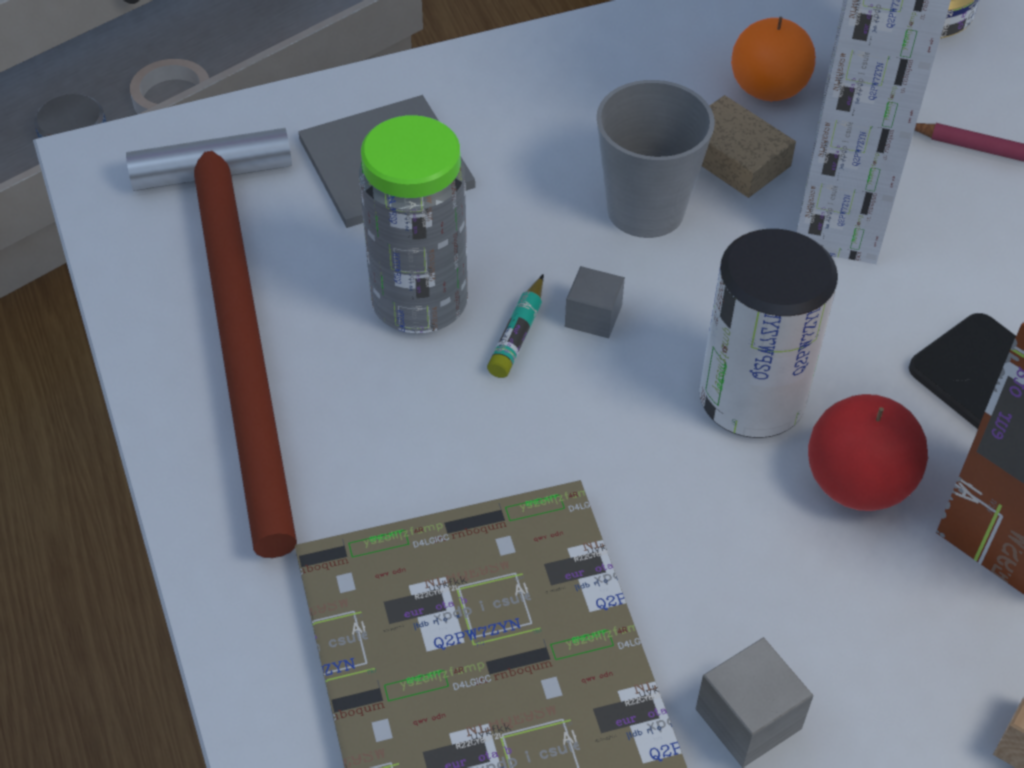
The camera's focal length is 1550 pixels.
Can you tell me whether the cup seen at column 654, row 131 or the jar seen at column 414, row 223 is closer to the camera?
the jar
Can you tell me whether the hammer seen at column 235, row 310 or pixel column 419, row 647 is closer to the camera?
pixel column 419, row 647
Can you tell me whether pixel column 238, row 209 or pixel column 819, row 440 is closer to the camera?
pixel column 819, row 440
Can you tell me whether pixel column 961, row 6 or the cube seen at column 594, row 302 is closer to the camera?
the cube seen at column 594, row 302
Can you tell me whether pixel column 571, row 649 or pixel column 619, row 311 is closer to the camera?
pixel column 571, row 649
